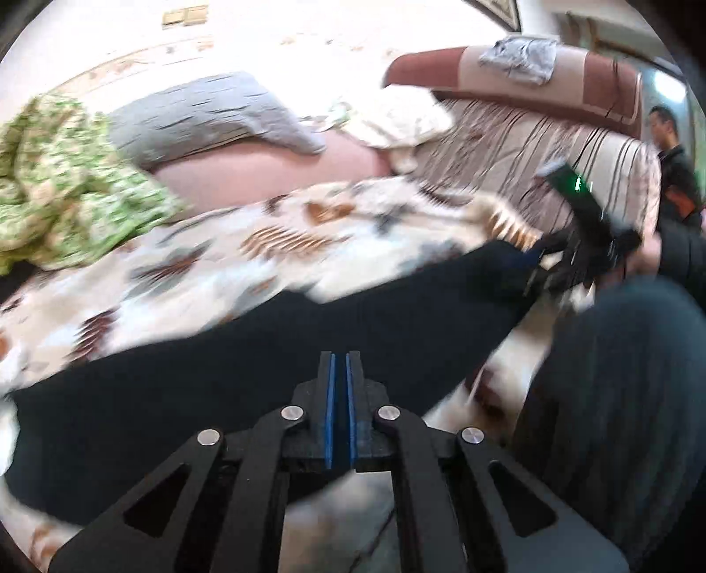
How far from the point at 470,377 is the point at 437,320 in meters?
0.058

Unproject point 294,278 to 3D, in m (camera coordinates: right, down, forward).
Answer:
(-0.051, -0.011, 0.305)

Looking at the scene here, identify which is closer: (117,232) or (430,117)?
(117,232)

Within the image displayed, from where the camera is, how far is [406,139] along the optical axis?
72.2 centimetres

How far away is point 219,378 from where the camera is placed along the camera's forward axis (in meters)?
0.157

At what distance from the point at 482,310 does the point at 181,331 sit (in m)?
0.283

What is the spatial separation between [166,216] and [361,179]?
0.553 m

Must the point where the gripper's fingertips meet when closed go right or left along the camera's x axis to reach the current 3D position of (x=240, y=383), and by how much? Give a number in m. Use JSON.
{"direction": "left", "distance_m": 0.062}

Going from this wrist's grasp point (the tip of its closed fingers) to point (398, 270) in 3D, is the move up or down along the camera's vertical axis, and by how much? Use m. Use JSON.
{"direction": "up", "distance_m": 0.056}

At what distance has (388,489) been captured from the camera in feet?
0.387

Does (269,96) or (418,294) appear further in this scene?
(269,96)

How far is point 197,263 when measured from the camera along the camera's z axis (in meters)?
0.330

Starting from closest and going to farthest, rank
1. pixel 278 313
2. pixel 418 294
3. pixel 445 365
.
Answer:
pixel 445 365 < pixel 278 313 < pixel 418 294

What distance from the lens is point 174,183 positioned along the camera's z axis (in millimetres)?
534

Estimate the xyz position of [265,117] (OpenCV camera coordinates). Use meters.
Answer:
(-0.180, -0.417, 0.551)

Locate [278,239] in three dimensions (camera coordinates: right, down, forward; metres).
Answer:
(-0.093, -0.074, 0.403)

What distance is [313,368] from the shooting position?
17.1 cm

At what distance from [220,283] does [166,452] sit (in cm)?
19.9

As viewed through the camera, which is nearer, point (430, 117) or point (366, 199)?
point (366, 199)

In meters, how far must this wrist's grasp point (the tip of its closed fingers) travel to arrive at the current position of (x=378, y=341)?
0.070

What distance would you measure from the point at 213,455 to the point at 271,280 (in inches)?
9.91

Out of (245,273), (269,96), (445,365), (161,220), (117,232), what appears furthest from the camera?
(269,96)

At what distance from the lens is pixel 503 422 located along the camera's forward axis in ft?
0.477

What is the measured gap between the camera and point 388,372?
0.572 feet

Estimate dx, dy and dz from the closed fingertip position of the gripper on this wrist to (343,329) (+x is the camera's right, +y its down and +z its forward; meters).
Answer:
(0.004, -0.004, 0.070)

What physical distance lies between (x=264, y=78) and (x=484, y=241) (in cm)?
89.9

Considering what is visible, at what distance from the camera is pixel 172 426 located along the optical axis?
0.408 feet
